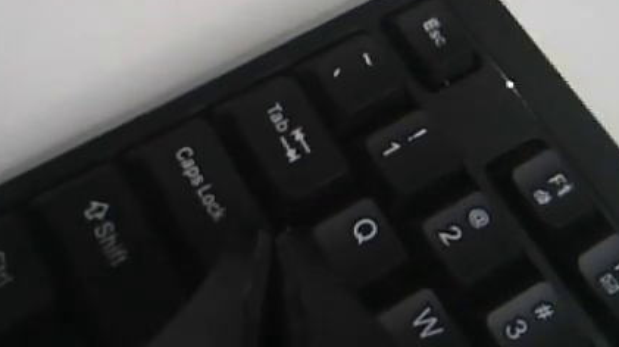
Question: Is the gap between the fingertips and the keyboard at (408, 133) smaller than 2 centimeters? Yes or no?
Answer: No

